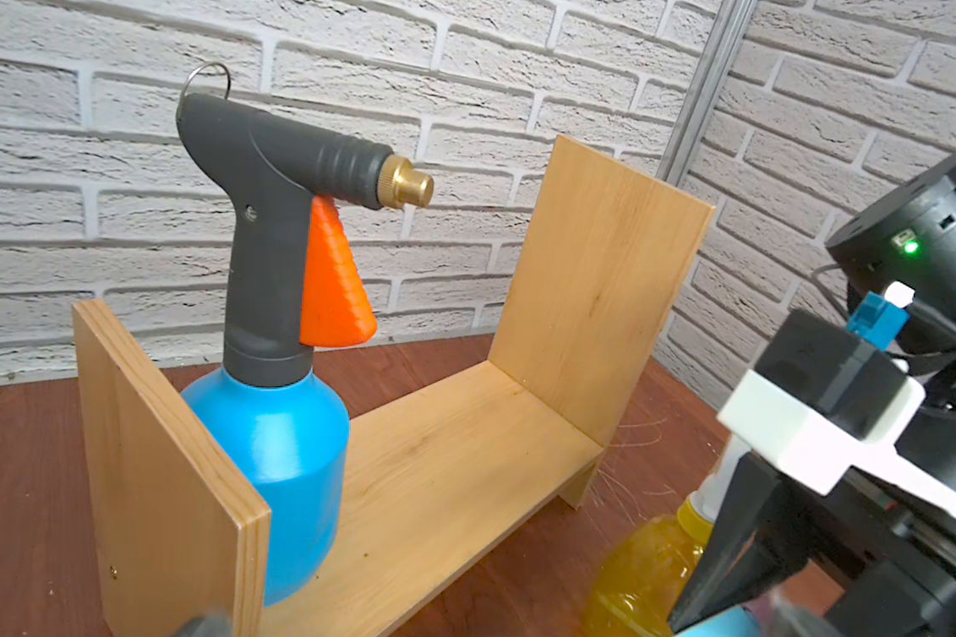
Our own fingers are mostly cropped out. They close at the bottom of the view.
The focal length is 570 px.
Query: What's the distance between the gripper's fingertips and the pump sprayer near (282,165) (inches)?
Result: 7.7
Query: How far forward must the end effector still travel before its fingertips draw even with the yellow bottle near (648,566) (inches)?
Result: 8.7
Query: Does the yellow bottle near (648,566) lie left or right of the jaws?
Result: right
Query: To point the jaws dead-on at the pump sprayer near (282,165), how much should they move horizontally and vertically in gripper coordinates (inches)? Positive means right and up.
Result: [-3.5, 1.3]
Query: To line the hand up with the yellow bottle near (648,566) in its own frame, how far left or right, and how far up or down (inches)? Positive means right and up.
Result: [4.1, -9.7]
